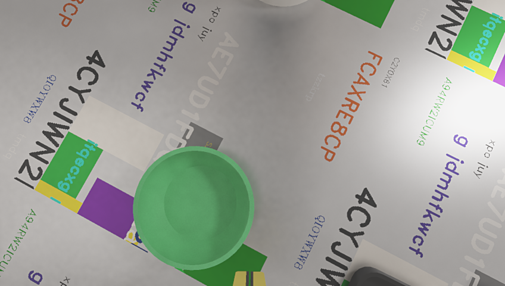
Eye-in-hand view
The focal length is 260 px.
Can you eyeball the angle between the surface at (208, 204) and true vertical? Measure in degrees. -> Around 90°
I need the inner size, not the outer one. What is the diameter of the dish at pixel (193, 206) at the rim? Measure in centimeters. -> Around 8.8 centimeters
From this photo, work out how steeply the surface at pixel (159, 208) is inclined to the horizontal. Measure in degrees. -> Around 48°
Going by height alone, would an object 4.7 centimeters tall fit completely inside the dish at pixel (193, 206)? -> No
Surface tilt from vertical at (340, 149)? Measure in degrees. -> Around 90°
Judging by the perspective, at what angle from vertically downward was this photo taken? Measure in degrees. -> Around 5°
